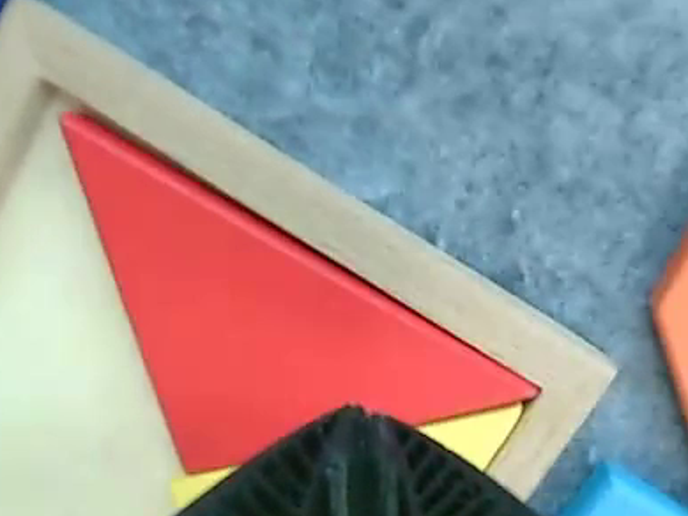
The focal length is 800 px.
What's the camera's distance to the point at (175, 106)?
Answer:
14.3 cm
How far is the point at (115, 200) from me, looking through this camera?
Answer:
14.2 cm
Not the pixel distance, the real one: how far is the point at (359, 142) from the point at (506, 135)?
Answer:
2.6 cm
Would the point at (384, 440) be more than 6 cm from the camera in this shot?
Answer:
yes
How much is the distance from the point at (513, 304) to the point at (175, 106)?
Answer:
6.8 cm
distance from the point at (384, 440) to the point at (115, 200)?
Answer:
6.5 cm
